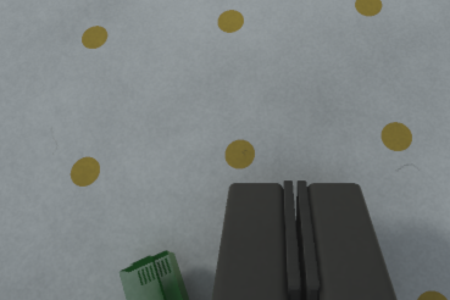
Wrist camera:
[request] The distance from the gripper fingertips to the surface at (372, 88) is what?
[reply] 4.2 cm
